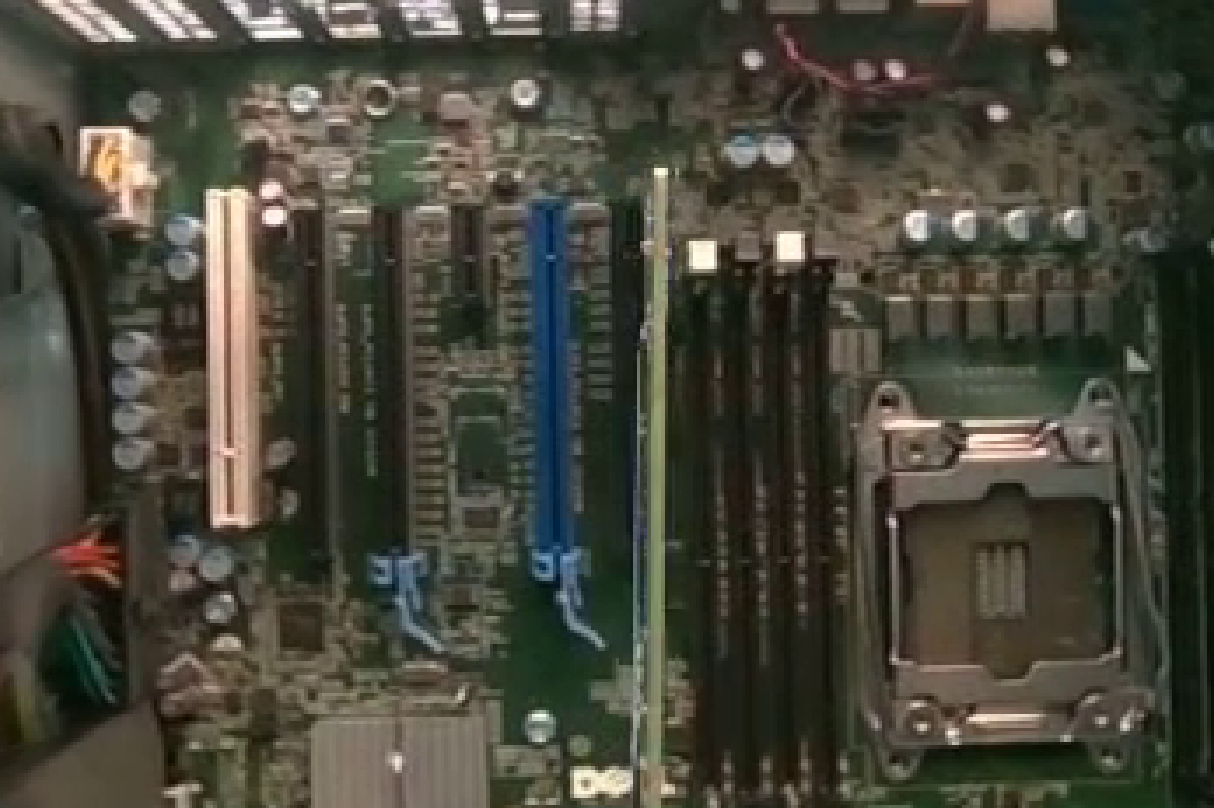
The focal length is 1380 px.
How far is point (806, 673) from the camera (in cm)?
35.9
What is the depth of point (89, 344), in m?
0.356
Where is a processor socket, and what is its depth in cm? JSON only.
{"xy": [991, 533], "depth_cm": 35.9}
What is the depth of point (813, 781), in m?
0.356
